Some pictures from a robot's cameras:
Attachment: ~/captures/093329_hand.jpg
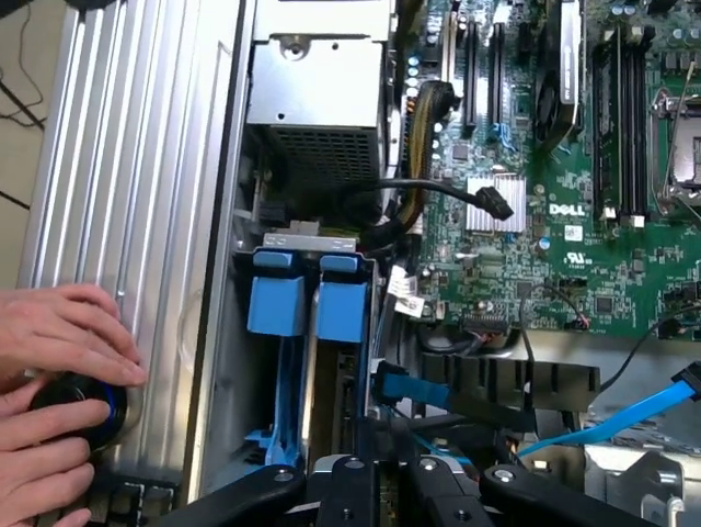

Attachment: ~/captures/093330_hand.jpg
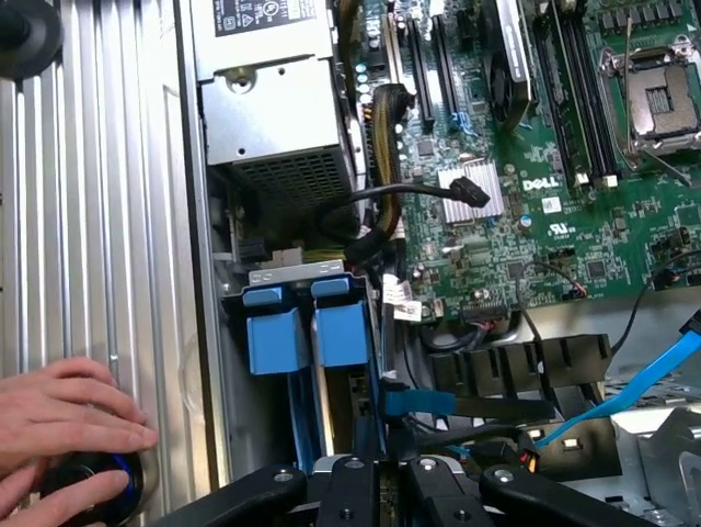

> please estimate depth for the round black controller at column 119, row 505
Around 31.9 centimetres.
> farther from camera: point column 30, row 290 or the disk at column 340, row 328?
Point column 30, row 290.
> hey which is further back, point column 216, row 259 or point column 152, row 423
Point column 152, row 423.
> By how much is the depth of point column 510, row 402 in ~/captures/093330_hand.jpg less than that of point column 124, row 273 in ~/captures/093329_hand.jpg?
21.8 centimetres.
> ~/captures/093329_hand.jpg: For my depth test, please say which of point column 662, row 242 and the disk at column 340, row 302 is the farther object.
Point column 662, row 242.
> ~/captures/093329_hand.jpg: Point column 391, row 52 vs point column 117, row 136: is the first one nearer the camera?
Yes.
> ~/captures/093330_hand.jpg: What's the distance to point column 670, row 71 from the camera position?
Around 33.8 centimetres.
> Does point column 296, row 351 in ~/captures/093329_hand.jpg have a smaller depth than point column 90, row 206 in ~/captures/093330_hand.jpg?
Yes.
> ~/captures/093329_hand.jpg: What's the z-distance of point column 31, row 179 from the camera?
Around 144.2 centimetres.
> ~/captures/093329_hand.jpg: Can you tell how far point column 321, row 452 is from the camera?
Around 19.8 centimetres.
